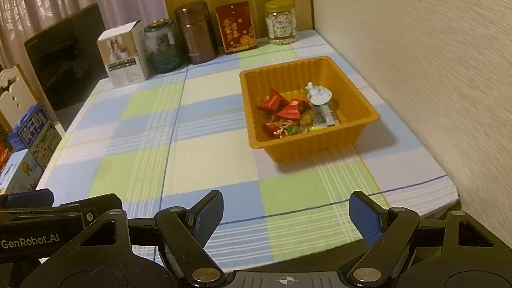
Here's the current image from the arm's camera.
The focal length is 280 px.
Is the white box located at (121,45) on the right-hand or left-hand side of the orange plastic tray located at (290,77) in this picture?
left
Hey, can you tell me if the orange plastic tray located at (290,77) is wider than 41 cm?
no
